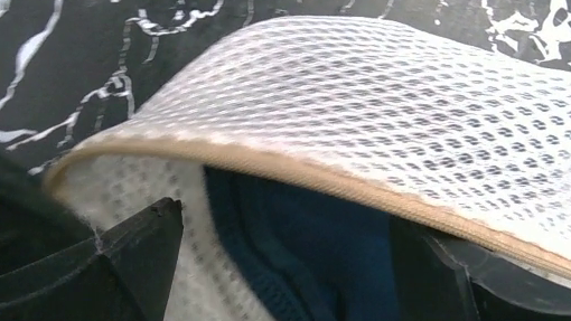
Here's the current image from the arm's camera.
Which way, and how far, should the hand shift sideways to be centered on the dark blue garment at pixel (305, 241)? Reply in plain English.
The left/right gap between the gripper fingers and the dark blue garment at pixel (305, 241) measures 0.7cm right.
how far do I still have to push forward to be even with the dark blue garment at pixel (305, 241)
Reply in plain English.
Along the gripper's pointing direction, the dark blue garment at pixel (305, 241) lies ahead of the fingertips by 2.2cm.
